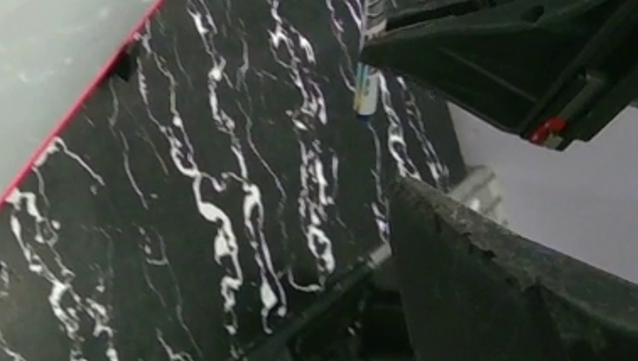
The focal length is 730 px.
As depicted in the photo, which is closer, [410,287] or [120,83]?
[410,287]

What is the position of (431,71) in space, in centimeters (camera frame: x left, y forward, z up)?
(-5.0, 34.5, 5.0)

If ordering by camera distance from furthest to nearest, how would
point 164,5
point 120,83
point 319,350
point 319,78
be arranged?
point 319,78 > point 319,350 > point 164,5 > point 120,83

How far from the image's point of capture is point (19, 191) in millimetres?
407

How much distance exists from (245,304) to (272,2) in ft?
0.804

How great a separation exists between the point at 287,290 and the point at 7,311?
24.4cm

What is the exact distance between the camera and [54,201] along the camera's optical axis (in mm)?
426

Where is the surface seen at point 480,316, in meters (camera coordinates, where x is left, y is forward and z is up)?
(-0.021, 0.106, -0.018)

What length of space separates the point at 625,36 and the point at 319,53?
1.225 feet

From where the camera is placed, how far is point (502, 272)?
0.099m

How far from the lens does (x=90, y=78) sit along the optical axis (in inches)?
16.20

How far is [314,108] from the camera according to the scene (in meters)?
0.635

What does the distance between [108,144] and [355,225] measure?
0.271 metres

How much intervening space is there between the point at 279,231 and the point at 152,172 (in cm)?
13.5

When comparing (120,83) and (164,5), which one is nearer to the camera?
(120,83)

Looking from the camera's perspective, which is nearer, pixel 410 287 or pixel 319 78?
pixel 410 287

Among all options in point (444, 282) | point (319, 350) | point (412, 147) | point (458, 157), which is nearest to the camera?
point (444, 282)

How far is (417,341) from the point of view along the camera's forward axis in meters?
0.133

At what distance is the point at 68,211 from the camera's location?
0.433 metres

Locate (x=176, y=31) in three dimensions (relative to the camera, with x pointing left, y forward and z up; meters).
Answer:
(0.103, 0.514, 0.108)

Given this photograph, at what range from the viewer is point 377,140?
2.323 ft

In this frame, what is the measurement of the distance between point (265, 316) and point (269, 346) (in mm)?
23

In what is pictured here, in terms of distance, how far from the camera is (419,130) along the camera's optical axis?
769mm
